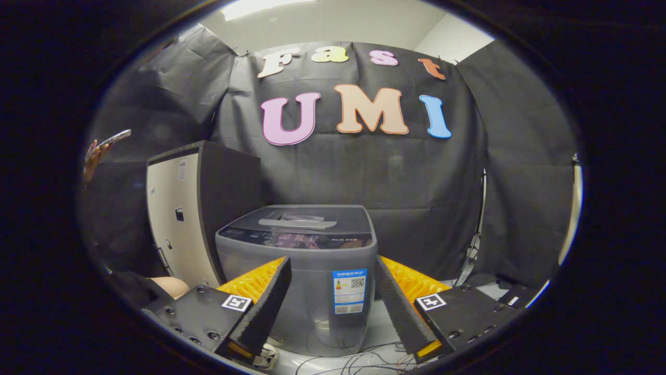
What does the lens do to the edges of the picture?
Fisheye distortion with dark, black edges
Along the viewing direction, how far away is the small grey top-loading washing machine at [307, 260]? Answer in centimeters. Format: JSON
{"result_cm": 25.5}
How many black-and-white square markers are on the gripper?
Two
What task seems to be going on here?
The open gripper is facing a top-loading washing machine, perhaps about to operate it, but the exact task isn't clear.
Guess how far the spot at [478, 224] is from the lens. Answer in centimeters. Format: JSON
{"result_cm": 74.8}
